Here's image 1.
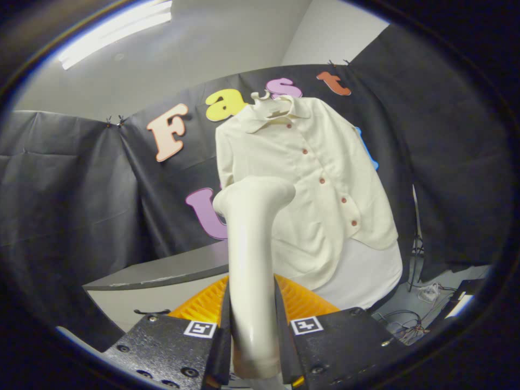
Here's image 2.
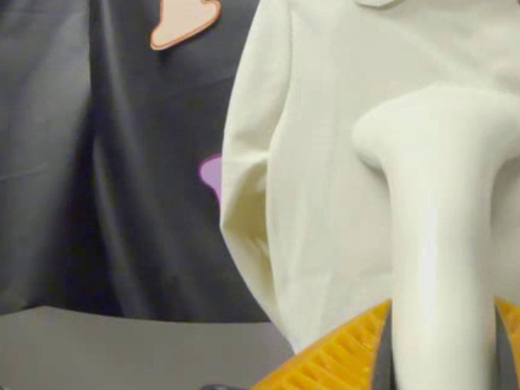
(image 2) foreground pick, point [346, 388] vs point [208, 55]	Point [346, 388].
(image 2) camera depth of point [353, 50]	25.0 centimeters.
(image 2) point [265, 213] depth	27.5 centimeters.
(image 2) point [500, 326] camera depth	10.7 centimeters.
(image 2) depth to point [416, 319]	11.2 centimeters.
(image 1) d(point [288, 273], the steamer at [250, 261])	31.5 centimeters.
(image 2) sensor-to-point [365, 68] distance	24.5 centimeters.
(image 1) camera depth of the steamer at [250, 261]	12.2 centimeters.
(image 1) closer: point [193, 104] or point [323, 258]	Point [323, 258].
